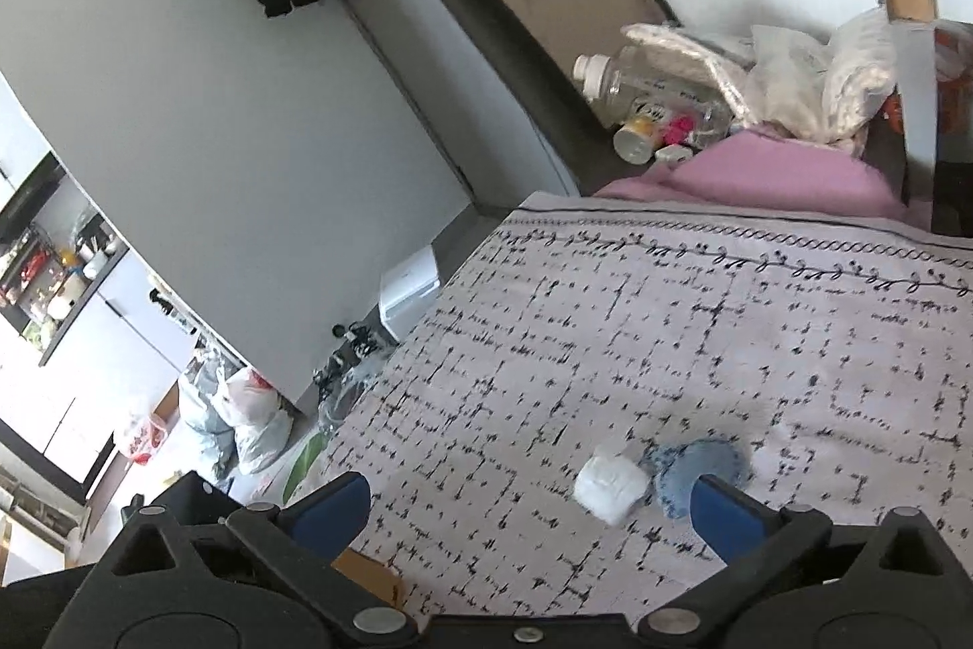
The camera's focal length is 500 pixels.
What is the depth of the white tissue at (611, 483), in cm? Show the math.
True size ≈ 4.4 cm
Opposite edges: (589, 510), (630, 460)
Apparent size = √((630 − 589)² + (510 − 460)²) = 65 px
Distance = focal length × true size / apparent size = 500 × 4.4 / 65 = 33.8 cm
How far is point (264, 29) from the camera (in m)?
1.003
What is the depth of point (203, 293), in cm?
112.0
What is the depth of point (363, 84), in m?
1.276
